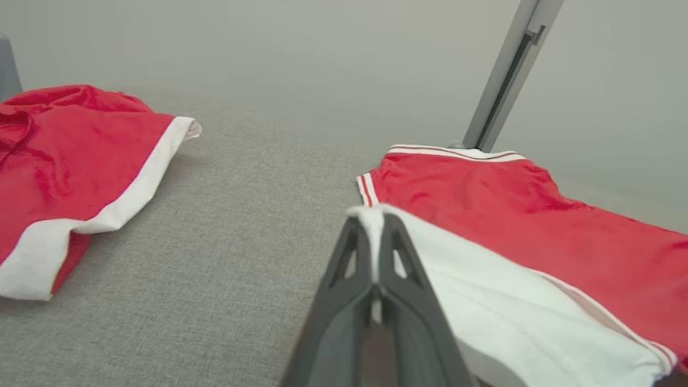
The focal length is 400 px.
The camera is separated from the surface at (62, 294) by 25.1 cm.
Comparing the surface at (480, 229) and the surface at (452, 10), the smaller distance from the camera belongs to the surface at (480, 229).
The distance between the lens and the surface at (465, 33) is 71.2 cm.
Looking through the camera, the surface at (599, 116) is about 73.8 cm away.
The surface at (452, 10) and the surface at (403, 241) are 71.2 cm apart.
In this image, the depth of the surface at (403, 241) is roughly 9.1 cm.
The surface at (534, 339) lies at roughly 11.9 cm from the camera.
